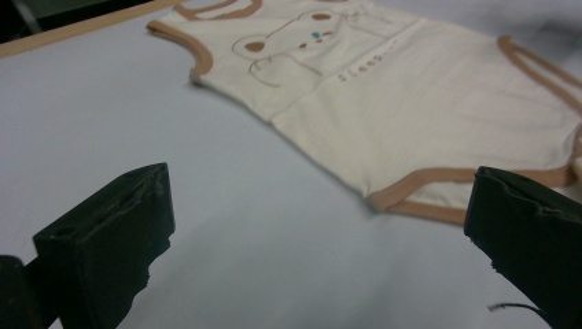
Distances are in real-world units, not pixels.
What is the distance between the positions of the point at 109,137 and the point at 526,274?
24.9 cm

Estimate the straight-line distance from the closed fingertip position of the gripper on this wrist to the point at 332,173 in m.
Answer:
0.09

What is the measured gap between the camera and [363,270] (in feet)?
0.50

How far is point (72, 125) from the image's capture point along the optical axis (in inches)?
9.10

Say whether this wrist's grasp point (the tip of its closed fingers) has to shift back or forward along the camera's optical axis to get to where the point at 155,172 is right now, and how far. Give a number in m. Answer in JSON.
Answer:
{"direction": "back", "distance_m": 0.031}

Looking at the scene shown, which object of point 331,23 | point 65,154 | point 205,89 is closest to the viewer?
point 65,154

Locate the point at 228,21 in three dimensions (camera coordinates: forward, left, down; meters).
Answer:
(0.361, 0.076, -0.175)

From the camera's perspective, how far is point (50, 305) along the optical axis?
0.06 metres

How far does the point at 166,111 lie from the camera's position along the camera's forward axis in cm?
24.3

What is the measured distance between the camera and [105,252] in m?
0.06

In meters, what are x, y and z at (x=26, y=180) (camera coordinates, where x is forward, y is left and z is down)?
(0.193, 0.173, 0.010)

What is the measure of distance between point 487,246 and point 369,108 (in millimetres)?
176

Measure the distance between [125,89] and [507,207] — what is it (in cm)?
28.8

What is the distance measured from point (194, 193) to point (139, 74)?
163 millimetres

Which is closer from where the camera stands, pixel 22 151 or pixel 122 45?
pixel 22 151

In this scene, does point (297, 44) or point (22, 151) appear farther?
point (297, 44)

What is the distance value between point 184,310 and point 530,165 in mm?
232

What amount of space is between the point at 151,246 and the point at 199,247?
0.09 metres

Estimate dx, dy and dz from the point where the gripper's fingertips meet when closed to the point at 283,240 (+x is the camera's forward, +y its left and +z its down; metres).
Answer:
(0.053, 0.014, 0.040)

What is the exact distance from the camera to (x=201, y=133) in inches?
8.81

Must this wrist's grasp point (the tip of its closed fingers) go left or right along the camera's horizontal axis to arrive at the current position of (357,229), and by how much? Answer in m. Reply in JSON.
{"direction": "right", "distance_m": 0.028}

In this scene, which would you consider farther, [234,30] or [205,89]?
[234,30]

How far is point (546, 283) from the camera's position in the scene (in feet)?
0.21

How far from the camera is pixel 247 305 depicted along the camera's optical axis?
5.58 inches

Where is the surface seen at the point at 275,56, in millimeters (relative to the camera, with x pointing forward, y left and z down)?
(300, 16, -109)

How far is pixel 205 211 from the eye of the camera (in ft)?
0.58

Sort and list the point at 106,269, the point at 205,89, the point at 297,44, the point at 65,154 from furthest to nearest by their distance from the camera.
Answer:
the point at 297,44, the point at 205,89, the point at 65,154, the point at 106,269
